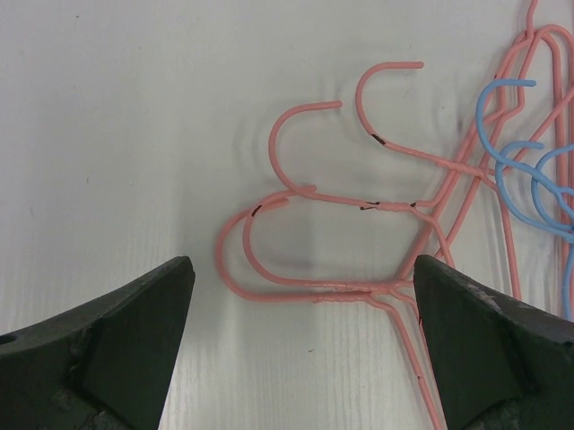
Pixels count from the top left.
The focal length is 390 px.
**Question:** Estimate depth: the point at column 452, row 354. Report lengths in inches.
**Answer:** approx. 4.3 inches

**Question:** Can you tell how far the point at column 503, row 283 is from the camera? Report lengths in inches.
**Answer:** approx. 9.4 inches

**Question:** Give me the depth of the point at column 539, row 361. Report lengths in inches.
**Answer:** approx. 2.7 inches

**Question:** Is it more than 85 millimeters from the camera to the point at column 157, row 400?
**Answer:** yes

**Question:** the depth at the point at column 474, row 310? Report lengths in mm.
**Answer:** approx. 95 millimeters

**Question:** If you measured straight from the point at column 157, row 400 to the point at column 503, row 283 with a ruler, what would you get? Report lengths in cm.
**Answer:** approx. 21.5 centimeters

